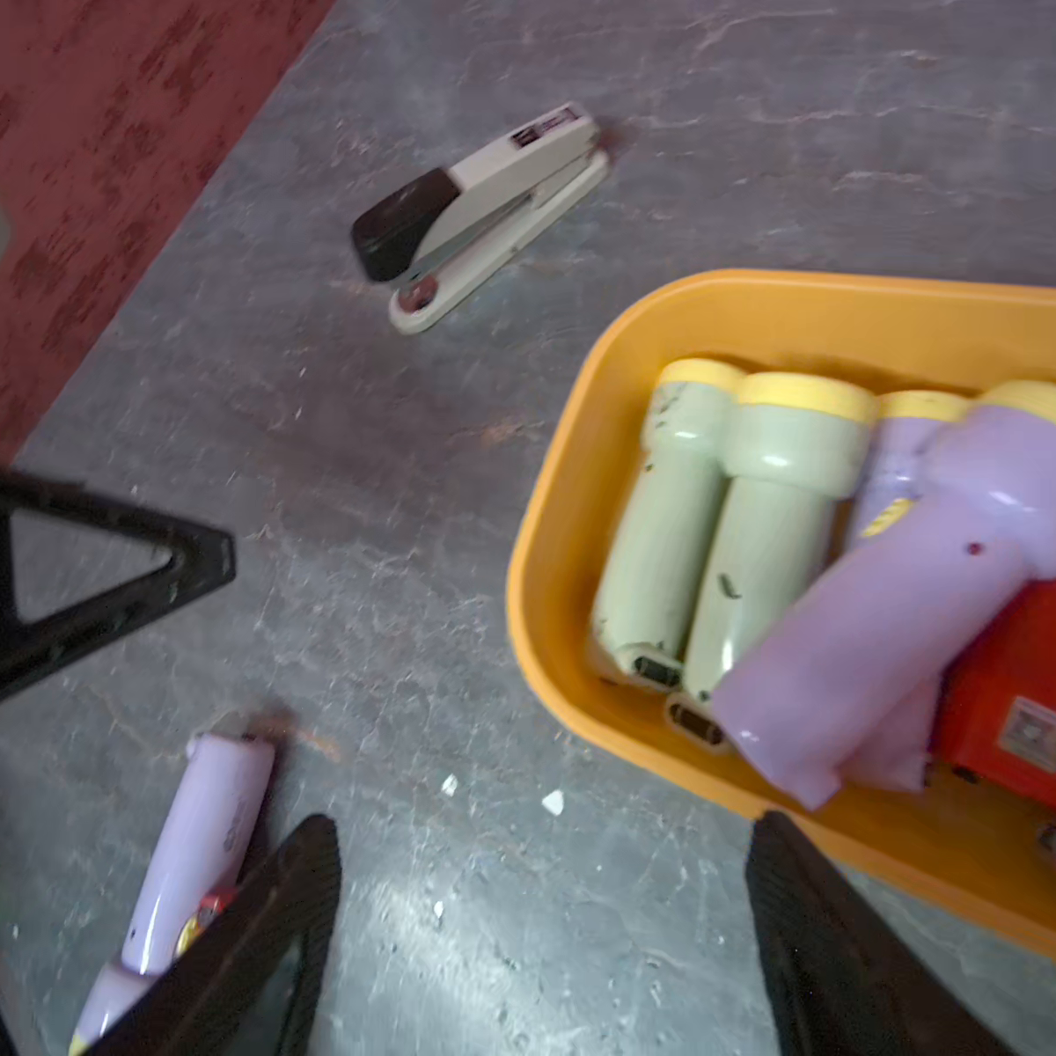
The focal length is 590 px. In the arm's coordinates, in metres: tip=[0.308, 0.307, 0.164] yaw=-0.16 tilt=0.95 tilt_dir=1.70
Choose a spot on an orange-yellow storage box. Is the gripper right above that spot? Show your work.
Orange-yellow storage box: at (550, 548)
Going straight down, the gripper lands at: (687, 828)
Offset right in the picture ≈ -0.031 m
Offset up in the picture ≈ 0.088 m
Picture right, in the arm's axes = (cos(yaw), sin(yaw)) = (cos(-0.16), sin(-0.16)) = (0.987, -0.159)
Picture up, in the arm's axes = (-sin(yaw), cos(yaw)) = (0.159, 0.987)
Move = offset right × picture right + offset up × picture up = -0.031 × (0.987, -0.159) + 0.088 × (0.159, 0.987) = (-0.017, 0.092) m
New position = tip + move = (0.308, 0.307) + (-0.017, 0.092) = (0.291, 0.399) m
Distance to move = √((-0.017)² + 0.092²) = 0.094 m
Lined up (within 0.02 m)? 0.094 ≥ 0.02, so no
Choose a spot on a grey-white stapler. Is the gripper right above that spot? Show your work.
Grey-white stapler: at (477, 209)
Going straight down, the gripper lands at: (687, 828)
Offset right in the picture ≈ -0.077 m
Offset up in the picture ≈ 0.284 m
Picture right, in the arm's axes = (cos(yaw), sin(yaw)) = (cos(-0.16), sin(-0.16)) = (0.987, -0.159)
Picture up, in the arm's axes = (-sin(yaw), cos(yaw)) = (0.159, 0.987)
Move = offset right × picture right + offset up × picture up = -0.077 × (0.987, -0.159) + 0.284 × (0.159, 0.987) = (-0.031, 0.293) m
New position = tip + move = (0.308, 0.307) + (-0.031, 0.293) = (0.277, 0.600) m
Distance to move = √((-0.031)² + 0.293²) = 0.295 m
Lined up (within 0.02 m)? 0.295 ≥ 0.02, so no
